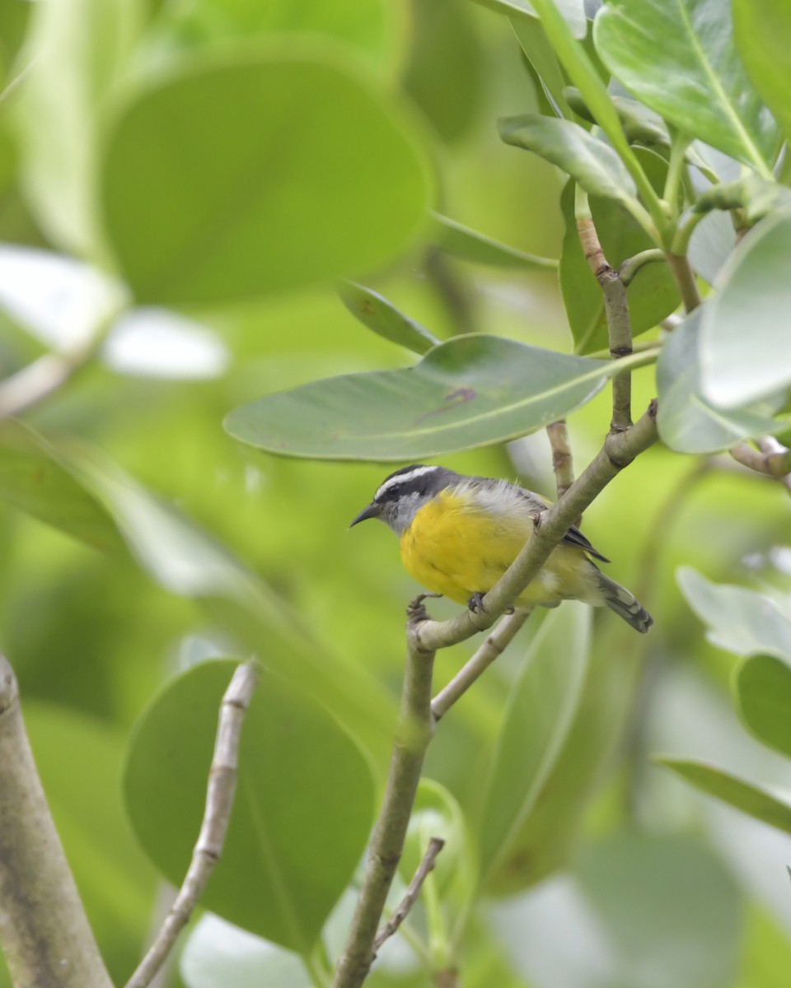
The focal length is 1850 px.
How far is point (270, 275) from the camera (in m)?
0.366
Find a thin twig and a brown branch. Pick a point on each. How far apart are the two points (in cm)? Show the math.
Thin twig: at (479, 663), depth ≈ 55.1 cm
Brown branch: at (410, 892), depth ≈ 53.3 cm
Gap in the image plane ≈ 6.8 cm
Depth gap = 55.1 - 53.3 = 1.8 cm
Distance = √(gap in the image plane² + depth gap²) = √(6.8² + 1.8²) = 7.0 cm
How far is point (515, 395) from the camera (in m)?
0.439
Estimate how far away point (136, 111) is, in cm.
35.0
